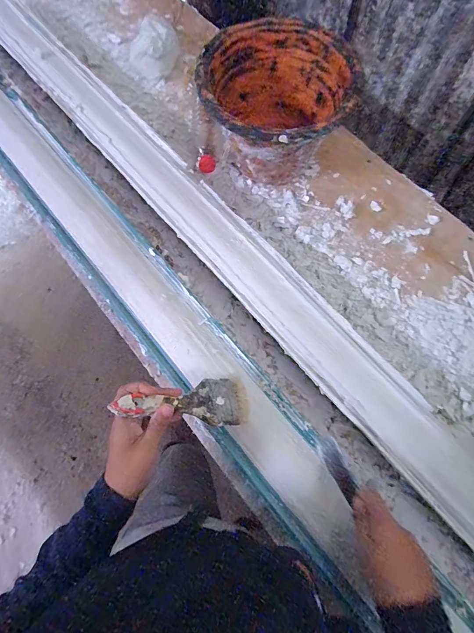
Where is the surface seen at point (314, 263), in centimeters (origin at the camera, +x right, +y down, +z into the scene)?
(13.5, -9.2, 57.5)

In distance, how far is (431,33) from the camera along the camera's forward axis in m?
0.878

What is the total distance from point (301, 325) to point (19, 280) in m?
1.462

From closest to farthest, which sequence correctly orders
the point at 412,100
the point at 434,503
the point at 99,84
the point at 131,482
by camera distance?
the point at 131,482
the point at 434,503
the point at 99,84
the point at 412,100

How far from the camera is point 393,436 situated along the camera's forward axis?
43.7 cm

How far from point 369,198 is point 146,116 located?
0.483 m

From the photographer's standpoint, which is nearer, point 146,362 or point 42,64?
point 146,362

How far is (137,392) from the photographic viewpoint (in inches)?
14.05

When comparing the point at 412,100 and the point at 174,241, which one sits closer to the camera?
the point at 174,241

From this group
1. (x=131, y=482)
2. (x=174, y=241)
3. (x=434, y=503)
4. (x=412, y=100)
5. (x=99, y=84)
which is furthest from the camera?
(x=412, y=100)

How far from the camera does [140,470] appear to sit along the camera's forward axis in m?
0.342

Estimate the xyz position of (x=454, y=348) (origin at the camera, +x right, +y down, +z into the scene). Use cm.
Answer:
(34.6, 5.1, 52.2)

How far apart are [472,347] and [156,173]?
0.598 m

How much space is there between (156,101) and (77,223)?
0.360 metres

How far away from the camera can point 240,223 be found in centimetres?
54.8

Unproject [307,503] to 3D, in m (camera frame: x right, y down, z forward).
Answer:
(0.089, 0.235, 0.415)

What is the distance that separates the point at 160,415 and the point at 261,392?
157mm

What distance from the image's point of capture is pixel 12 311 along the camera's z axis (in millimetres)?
1406

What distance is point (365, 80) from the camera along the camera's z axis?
1076 millimetres

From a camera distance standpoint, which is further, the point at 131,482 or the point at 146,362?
the point at 146,362

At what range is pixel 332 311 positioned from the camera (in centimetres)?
49.9

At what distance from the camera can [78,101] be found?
62.8 centimetres

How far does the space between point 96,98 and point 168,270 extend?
15.64 inches
